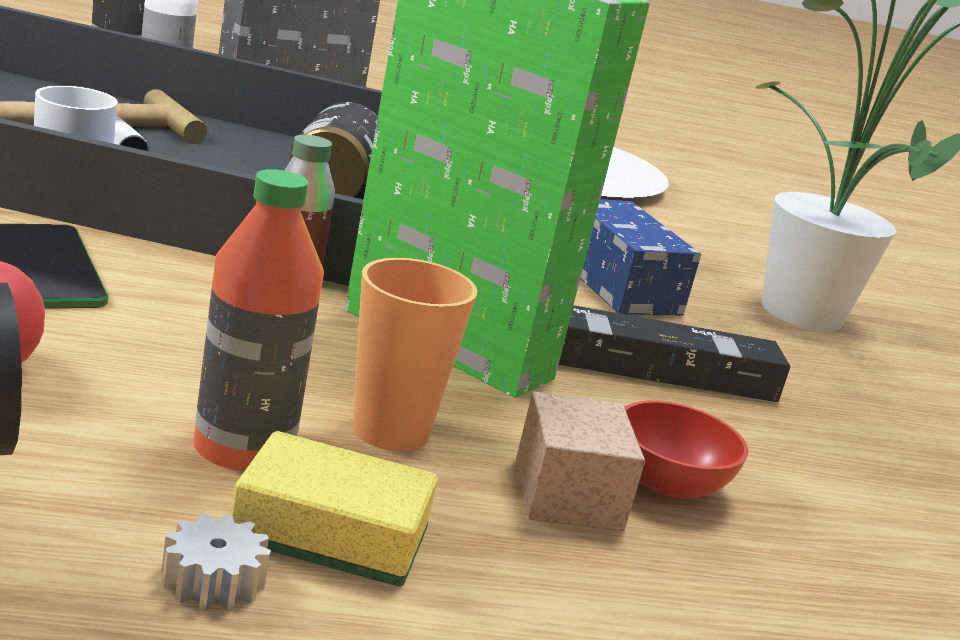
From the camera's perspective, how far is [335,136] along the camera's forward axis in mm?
1166

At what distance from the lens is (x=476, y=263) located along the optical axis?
90.5 cm

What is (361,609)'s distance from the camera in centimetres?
64.8

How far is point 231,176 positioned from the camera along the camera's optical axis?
3.331 ft

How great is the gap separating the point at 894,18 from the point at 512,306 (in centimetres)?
321.1

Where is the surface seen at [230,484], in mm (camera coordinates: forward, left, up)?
(731, 150, -99)

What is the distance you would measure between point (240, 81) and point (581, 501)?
0.804 metres

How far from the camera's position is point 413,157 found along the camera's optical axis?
91.8 centimetres

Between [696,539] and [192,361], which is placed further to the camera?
[192,361]

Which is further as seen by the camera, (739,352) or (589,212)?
(739,352)

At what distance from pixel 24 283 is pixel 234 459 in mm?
180

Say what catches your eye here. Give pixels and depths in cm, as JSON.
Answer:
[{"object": "gear", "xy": [215, 562], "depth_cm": 62.3}, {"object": "box", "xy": [578, 462], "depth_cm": 74.7}]

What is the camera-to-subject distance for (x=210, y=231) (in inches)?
40.78

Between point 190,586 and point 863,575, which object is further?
point 863,575

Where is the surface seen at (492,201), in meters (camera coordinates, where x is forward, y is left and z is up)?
(0.884, -0.009, 0.086)

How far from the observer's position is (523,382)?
0.912m

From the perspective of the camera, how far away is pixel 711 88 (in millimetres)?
2205

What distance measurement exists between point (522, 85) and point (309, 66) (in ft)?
2.256
